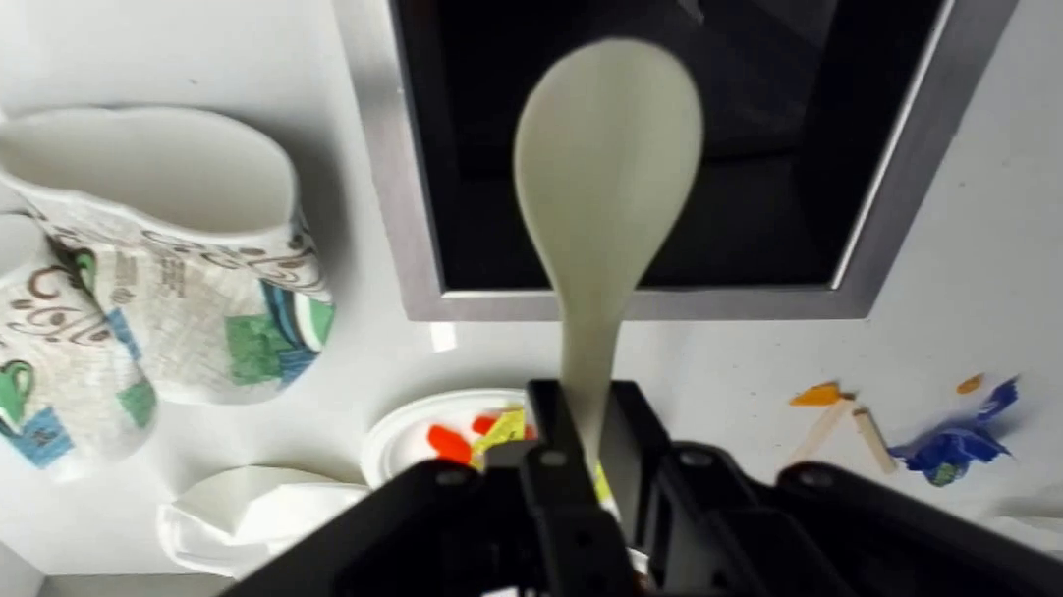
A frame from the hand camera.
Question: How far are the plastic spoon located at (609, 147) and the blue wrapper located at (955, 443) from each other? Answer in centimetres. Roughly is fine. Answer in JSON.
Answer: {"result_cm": 28}

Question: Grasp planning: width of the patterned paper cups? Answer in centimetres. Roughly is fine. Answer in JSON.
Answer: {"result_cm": 12}

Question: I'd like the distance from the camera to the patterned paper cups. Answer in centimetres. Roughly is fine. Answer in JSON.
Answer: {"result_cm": 27}

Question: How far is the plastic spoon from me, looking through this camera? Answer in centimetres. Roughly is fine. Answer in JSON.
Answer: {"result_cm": 16}

